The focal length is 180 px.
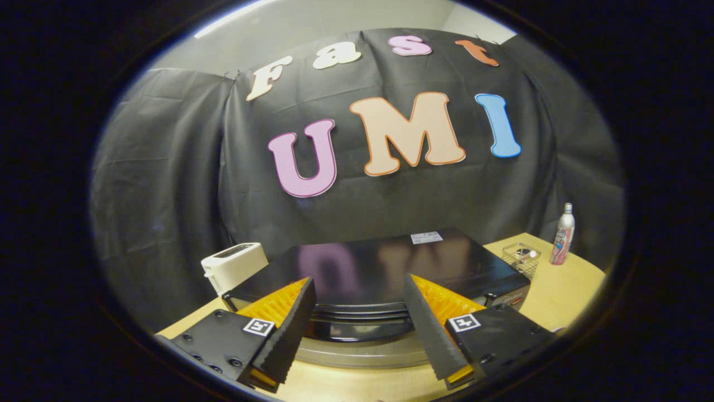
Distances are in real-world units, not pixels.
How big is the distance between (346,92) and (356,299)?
0.715 meters

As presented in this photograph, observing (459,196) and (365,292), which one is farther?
(459,196)

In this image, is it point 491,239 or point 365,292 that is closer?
point 365,292

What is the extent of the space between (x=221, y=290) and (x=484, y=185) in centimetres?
91.5

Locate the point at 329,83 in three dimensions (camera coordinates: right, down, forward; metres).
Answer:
(-0.125, -0.569, 0.556)

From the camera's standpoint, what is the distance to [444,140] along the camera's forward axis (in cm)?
52.5

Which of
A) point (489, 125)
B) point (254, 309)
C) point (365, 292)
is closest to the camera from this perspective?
point (254, 309)

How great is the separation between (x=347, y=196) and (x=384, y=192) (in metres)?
0.124

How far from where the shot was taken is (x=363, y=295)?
163 millimetres

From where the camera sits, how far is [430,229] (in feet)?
1.946

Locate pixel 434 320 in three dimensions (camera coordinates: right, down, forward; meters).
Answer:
(0.039, 0.069, 0.075)

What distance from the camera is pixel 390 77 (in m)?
0.511

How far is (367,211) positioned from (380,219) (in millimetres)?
53

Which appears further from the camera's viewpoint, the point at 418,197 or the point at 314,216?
the point at 314,216

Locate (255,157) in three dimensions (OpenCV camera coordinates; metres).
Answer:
(-0.454, -0.251, 0.661)

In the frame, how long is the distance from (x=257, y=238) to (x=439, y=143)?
0.850 metres

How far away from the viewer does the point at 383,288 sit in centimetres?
16.9

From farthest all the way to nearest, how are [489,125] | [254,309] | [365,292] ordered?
1. [489,125]
2. [365,292]
3. [254,309]

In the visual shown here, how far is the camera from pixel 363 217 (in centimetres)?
62.0

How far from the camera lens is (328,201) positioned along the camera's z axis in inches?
24.79

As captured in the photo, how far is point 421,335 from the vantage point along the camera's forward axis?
80mm

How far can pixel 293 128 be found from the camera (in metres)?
0.612

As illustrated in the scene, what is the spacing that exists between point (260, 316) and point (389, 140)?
0.596 meters
